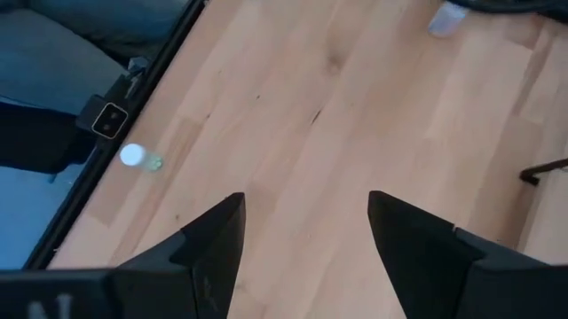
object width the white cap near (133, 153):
2.9 centimetres
